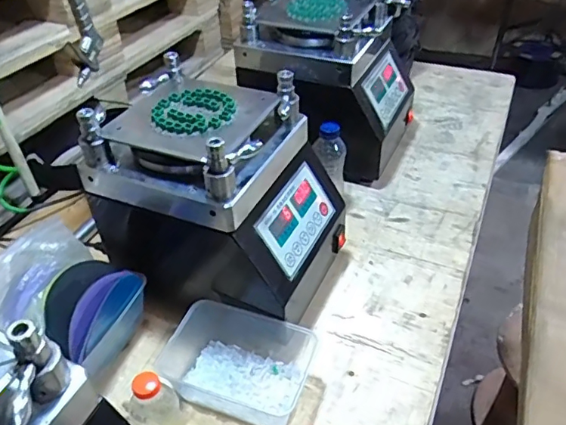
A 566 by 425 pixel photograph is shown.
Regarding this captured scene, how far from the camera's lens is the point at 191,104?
651mm

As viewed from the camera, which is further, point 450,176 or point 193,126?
point 450,176

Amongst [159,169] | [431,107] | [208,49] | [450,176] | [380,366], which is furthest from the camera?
[208,49]

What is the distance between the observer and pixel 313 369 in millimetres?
663

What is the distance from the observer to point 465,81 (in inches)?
50.36

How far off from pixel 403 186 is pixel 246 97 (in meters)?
0.421

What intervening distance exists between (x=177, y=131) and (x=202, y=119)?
1.35 inches

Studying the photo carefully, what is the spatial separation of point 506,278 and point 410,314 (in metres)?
1.204

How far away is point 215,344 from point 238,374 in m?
0.056

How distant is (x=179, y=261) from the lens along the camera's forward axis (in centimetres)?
72.7

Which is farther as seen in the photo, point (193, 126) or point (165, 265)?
point (165, 265)

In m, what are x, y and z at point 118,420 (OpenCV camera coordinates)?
(-0.140, 0.177, 0.432)

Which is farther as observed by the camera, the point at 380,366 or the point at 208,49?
the point at 208,49

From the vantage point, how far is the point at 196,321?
0.677 metres

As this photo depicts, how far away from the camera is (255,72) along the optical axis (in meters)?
0.918

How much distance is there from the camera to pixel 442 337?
0.700 metres

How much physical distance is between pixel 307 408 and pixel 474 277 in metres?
1.271

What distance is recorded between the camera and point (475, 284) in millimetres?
1711

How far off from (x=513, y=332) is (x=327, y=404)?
2.598 feet

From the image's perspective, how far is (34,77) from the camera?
1.129 metres

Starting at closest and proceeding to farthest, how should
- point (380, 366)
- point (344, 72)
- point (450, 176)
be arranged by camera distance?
1. point (380, 366)
2. point (344, 72)
3. point (450, 176)

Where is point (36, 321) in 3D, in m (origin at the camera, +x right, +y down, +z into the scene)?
(-0.303, 0.133, 0.627)

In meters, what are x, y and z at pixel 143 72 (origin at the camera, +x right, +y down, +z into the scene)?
(-0.355, -0.357, 1.321)
